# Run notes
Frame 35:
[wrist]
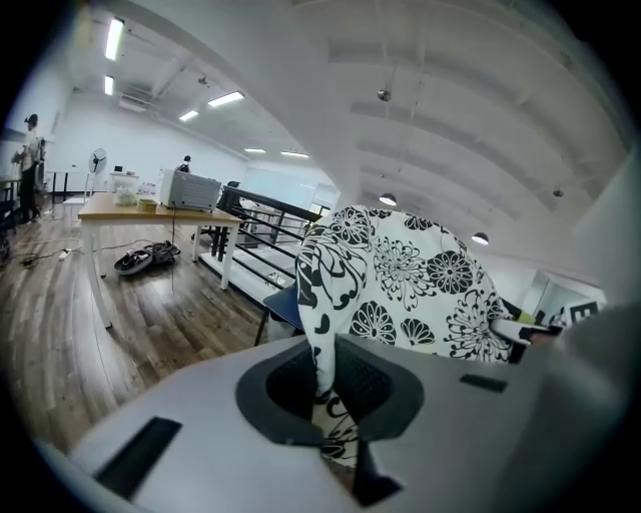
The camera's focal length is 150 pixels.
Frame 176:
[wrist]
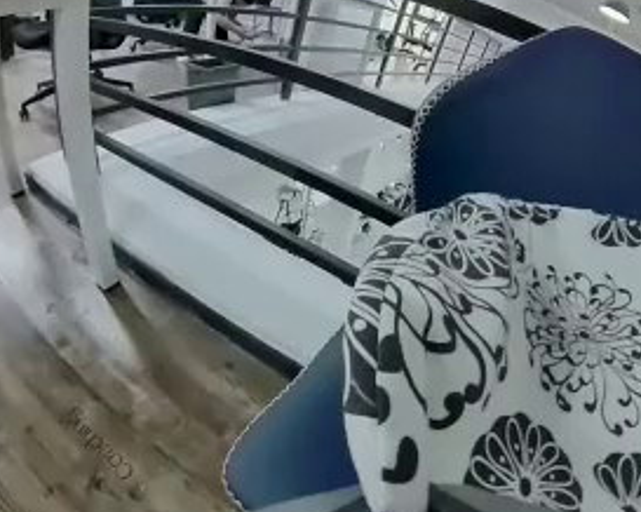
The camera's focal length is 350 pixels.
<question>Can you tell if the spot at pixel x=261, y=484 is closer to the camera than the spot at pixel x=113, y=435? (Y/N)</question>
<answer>Y.</answer>
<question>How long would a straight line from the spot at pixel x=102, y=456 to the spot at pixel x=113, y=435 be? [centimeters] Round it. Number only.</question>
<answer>7</answer>
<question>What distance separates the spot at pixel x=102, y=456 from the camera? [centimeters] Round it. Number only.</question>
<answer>83</answer>
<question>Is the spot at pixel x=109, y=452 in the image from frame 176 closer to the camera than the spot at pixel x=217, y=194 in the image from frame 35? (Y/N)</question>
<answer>Y.</answer>
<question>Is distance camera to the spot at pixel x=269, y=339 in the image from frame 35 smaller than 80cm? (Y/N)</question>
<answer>N.</answer>
